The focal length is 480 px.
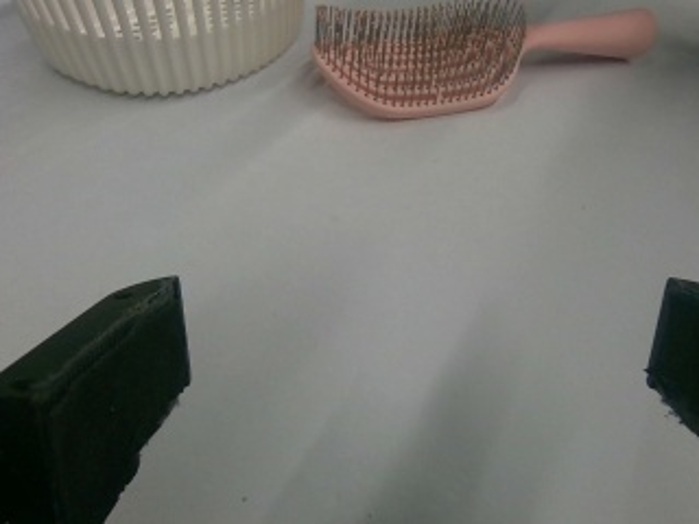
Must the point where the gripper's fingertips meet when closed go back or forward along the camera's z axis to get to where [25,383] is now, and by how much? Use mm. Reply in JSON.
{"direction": "back", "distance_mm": 54}

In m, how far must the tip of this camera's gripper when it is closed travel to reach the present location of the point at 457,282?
0.077

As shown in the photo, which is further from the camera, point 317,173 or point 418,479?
point 317,173

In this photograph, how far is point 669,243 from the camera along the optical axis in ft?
0.681

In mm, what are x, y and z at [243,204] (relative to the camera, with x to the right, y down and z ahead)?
(-44, -24, 203)

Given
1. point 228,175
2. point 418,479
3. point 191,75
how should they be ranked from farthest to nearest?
point 191,75
point 228,175
point 418,479

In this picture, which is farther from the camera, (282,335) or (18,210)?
(18,210)

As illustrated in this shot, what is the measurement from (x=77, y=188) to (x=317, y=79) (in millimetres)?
135

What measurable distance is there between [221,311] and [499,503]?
109mm

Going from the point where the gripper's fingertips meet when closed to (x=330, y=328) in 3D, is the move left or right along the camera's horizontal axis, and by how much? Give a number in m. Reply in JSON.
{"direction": "left", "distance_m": 0.022}

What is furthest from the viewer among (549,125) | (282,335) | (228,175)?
(549,125)

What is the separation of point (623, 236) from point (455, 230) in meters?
0.079

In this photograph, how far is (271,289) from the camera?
17.7 cm

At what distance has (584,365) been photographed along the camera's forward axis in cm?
16.6

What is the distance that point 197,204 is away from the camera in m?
0.201

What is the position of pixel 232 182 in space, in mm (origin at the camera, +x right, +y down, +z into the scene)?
(-51, -35, 211)

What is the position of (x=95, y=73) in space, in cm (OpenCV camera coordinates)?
(-12.0, -8.9, 23.0)

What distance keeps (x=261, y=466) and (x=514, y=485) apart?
7.6 centimetres

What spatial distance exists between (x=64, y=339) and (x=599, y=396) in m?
0.160

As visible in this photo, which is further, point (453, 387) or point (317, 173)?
point (317, 173)

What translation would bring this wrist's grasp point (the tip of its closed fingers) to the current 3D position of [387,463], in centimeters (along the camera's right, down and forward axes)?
(-0.4, 5.3, 2.9)

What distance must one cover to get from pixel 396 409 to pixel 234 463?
0.168 ft

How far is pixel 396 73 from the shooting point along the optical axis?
0.842 ft

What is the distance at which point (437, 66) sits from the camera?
263 mm

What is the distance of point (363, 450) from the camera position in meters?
0.143

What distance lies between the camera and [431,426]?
149mm

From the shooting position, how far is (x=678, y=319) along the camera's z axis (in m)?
0.078
